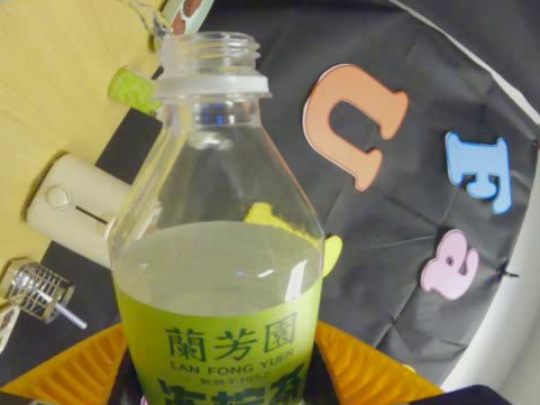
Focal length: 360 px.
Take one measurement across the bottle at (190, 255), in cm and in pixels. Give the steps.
True size ~ 5.8 cm
Edge pixels: (110, 252), (321, 261)
Apparent size = sqrt((321 - 110)**2 + (261 - 252)**2) = 211 px
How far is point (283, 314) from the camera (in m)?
0.086
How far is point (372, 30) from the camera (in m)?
0.882
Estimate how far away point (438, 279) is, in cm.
93.6
